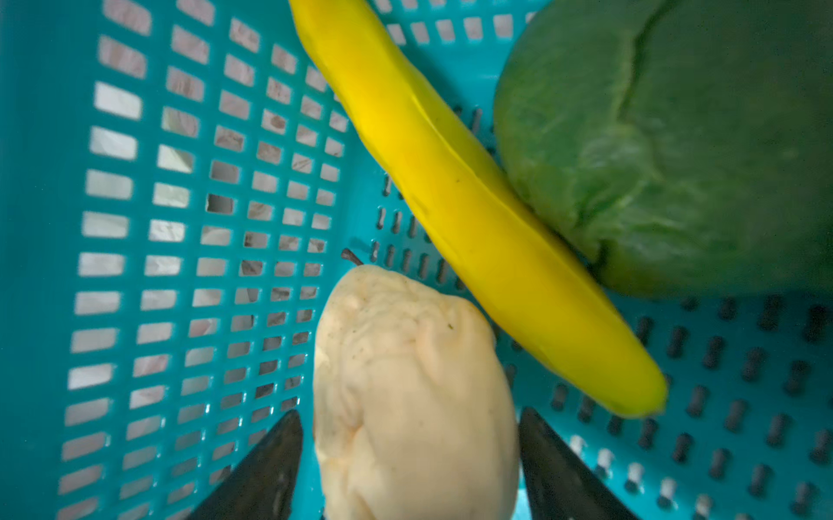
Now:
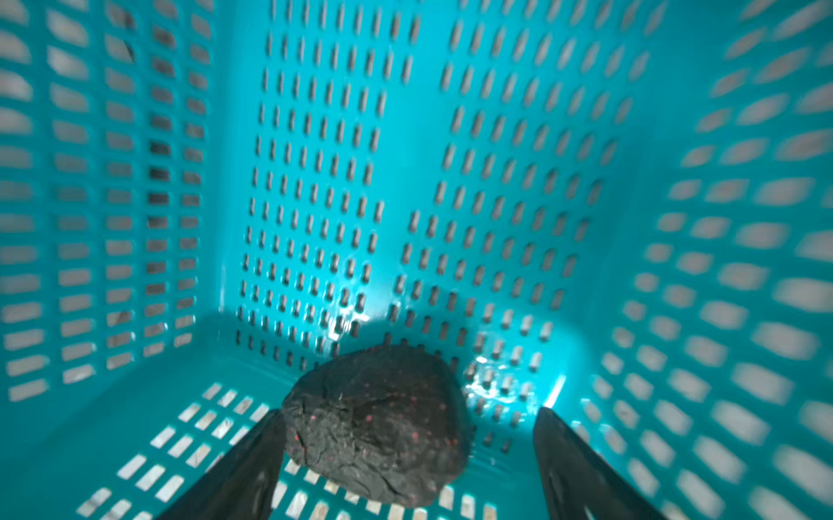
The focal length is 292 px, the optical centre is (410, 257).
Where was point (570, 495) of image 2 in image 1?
on the gripper
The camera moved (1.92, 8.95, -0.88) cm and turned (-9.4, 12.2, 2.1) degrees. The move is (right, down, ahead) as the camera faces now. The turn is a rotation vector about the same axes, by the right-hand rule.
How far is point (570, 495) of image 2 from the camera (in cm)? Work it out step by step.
Match in image 1: it moves with the camera, so can't triangulate
Depth ~ 7.8 cm
